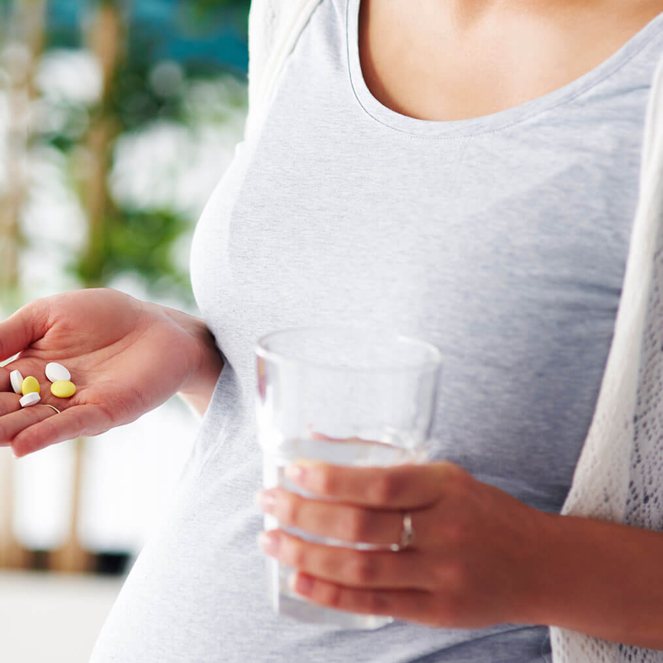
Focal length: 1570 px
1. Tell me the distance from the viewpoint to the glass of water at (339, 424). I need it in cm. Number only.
69.5
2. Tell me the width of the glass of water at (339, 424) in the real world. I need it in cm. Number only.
7.7
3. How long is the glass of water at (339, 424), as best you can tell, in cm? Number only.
13.3
